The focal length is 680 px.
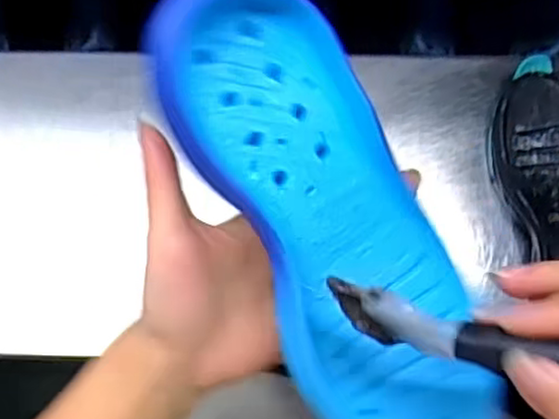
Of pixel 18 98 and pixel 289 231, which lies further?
pixel 18 98

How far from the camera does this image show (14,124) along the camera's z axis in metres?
0.539

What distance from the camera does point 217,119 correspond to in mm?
287

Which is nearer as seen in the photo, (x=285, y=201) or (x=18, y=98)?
(x=285, y=201)

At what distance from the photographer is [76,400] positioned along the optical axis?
31.0 cm

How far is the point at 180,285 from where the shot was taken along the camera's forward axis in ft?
1.005

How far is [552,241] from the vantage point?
49.6 cm

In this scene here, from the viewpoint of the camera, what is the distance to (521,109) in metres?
0.516

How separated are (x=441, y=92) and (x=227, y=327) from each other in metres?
0.305

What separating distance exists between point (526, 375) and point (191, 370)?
6.22 inches

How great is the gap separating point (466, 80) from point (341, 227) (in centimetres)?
28.7

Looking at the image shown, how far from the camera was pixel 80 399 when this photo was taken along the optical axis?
309mm

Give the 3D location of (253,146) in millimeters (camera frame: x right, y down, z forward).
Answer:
(-11, -25, 292)

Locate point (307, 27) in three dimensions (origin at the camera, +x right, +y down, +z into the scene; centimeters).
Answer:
(1.1, -6.9, 28.4)

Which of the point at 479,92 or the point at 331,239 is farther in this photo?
the point at 479,92

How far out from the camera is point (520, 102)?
517mm

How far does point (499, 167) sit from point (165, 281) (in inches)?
12.05

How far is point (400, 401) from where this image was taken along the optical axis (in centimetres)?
30.2

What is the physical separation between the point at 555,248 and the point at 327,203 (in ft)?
0.875

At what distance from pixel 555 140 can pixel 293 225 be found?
0.987 feet

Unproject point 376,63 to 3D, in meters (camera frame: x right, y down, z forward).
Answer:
(0.074, -0.108, 0.550)
